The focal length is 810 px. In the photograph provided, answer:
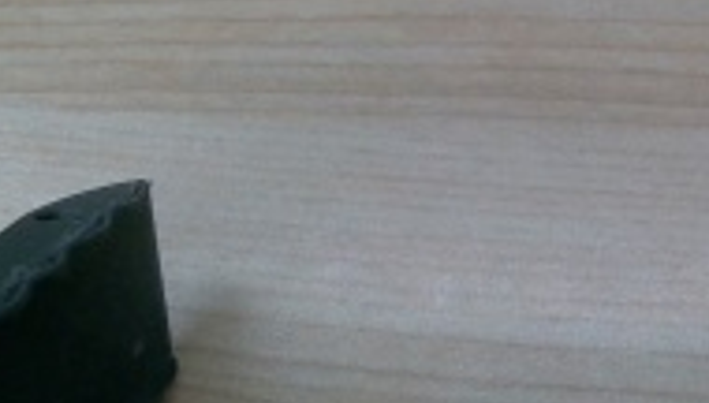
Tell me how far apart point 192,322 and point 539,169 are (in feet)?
0.16

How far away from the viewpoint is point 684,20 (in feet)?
0.36

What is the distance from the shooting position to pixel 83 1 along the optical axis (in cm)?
12.7

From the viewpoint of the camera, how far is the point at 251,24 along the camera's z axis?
121 mm

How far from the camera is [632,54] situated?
0.362 ft

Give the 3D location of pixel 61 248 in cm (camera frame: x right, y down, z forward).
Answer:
(-2.4, 0.4, 7.4)

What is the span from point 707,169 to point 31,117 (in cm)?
9.3

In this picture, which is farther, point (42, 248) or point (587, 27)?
point (587, 27)

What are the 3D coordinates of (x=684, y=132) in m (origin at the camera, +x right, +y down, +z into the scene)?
(0.045, -0.009, 0.104)

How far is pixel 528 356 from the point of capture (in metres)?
0.10

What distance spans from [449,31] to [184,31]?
39 mm

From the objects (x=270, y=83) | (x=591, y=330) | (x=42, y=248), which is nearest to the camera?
(x=42, y=248)

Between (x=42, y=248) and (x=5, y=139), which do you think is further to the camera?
(x=5, y=139)

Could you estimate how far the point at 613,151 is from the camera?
0.343 ft

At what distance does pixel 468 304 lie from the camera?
0.328 ft

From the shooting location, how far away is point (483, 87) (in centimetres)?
11.2

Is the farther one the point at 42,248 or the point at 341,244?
the point at 341,244

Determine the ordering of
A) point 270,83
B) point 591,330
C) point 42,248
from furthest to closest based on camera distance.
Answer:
point 270,83, point 591,330, point 42,248

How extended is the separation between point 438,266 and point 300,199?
20mm

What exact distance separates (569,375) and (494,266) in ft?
0.05

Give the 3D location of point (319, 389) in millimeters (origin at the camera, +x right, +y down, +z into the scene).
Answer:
(-4, 22, 99)

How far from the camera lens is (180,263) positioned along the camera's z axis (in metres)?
0.11

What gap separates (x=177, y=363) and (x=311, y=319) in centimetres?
1.7
